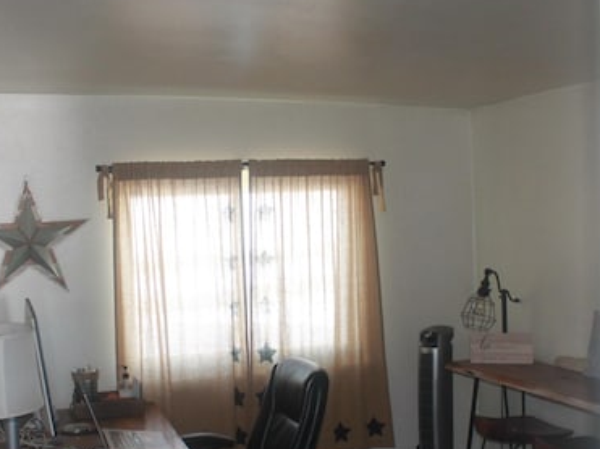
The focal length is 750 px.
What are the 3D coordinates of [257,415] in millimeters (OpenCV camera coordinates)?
(-215, 980, 3761)

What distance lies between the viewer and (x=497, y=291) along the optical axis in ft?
15.1

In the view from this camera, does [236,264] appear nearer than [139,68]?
No

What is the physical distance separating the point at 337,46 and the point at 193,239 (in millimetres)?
1451

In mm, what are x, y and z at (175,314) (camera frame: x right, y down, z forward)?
(-670, 482, 3965)

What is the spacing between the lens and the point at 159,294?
3.91 meters

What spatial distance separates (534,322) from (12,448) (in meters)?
2.92

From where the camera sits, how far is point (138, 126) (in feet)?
13.1

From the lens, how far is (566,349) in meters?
4.04

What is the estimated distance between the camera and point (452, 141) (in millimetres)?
4747

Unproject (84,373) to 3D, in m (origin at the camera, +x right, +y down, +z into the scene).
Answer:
(-1.08, 0.75, 3.65)

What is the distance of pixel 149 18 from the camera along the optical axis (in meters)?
2.54

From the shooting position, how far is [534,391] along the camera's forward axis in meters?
3.48

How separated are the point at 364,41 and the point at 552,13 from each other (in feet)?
2.25

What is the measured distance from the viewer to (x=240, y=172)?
13.5 feet

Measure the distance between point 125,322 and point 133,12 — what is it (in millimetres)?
1887

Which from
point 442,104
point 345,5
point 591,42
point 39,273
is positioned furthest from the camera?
point 442,104

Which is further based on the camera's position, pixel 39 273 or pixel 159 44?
pixel 39 273

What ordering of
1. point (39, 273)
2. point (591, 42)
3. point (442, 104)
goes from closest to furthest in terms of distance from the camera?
point (591, 42), point (39, 273), point (442, 104)

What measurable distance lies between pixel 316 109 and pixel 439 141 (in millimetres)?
851

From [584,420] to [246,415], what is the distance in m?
1.78

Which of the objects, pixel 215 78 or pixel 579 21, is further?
pixel 215 78

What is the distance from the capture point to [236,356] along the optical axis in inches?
160
